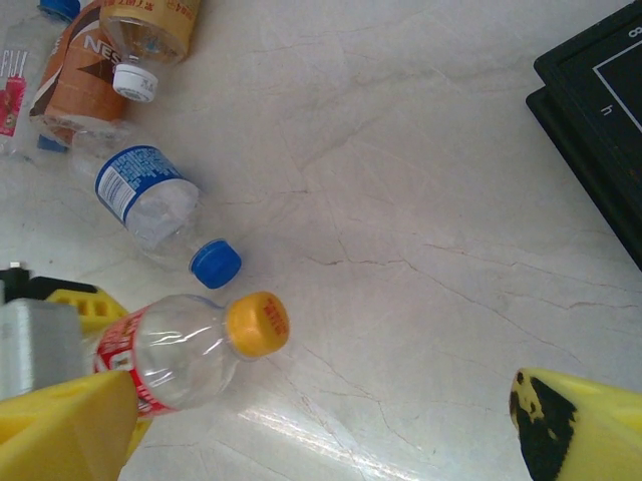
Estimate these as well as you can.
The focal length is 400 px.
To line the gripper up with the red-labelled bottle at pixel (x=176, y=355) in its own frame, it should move 0.069 metres to the left and 0.059 metres down.
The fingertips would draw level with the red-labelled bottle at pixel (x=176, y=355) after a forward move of 0.076 metres.
